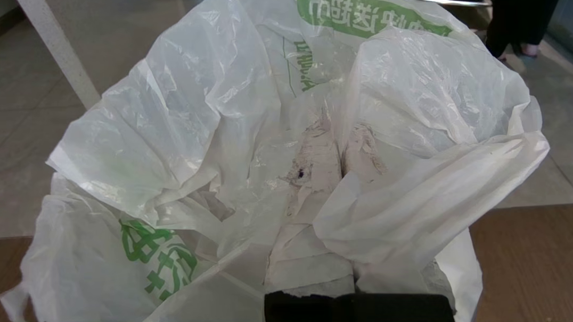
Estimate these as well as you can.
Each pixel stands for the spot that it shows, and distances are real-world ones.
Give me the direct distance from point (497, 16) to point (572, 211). 0.85 m
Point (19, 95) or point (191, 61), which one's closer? point (191, 61)
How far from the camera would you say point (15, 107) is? 1.45 m
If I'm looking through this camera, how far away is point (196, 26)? 0.20 m
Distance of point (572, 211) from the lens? 0.87 m
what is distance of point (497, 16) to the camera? 1.31 m
